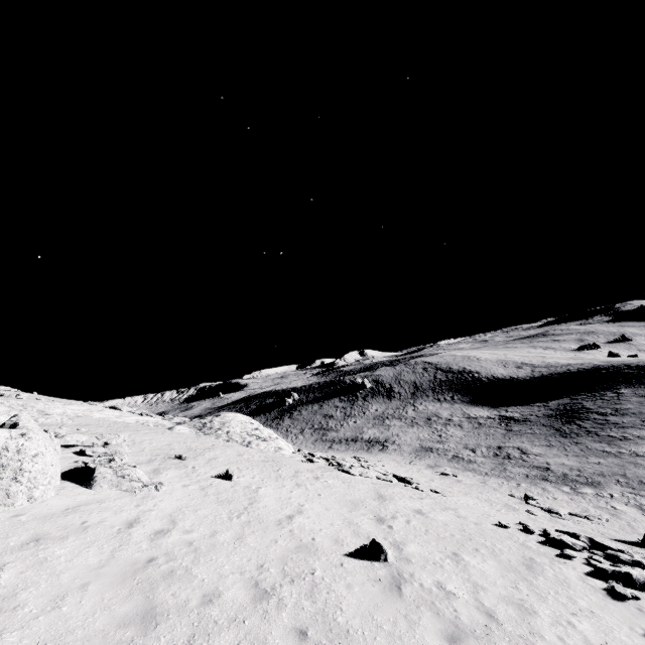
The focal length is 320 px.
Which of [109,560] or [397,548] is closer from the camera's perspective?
[109,560]

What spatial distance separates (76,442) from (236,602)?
13.5 metres

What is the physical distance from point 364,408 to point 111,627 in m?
76.1

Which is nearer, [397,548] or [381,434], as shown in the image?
[397,548]

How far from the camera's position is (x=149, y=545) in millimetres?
8406

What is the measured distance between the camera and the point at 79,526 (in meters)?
8.80

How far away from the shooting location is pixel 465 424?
56562 mm

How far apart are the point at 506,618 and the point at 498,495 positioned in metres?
19.8

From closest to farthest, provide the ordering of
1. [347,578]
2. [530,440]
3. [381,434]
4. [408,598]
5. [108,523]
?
[408,598]
[347,578]
[108,523]
[530,440]
[381,434]

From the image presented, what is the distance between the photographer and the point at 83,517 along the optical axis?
30.5ft

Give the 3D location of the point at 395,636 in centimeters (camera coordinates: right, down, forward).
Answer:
(139, 599, 615)

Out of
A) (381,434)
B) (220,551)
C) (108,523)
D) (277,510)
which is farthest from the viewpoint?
(381,434)

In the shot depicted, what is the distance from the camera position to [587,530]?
16.8m

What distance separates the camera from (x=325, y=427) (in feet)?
234

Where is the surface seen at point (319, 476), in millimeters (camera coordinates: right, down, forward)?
(-138, 8429, 17688)

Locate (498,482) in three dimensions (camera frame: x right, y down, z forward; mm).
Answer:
(15431, 14016, 28297)

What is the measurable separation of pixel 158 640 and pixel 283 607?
2.36 m

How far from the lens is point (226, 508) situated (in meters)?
11.3

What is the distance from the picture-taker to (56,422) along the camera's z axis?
66.0 feet

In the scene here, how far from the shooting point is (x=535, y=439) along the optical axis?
4153cm

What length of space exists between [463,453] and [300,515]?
38.1m

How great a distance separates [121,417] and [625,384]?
7176cm
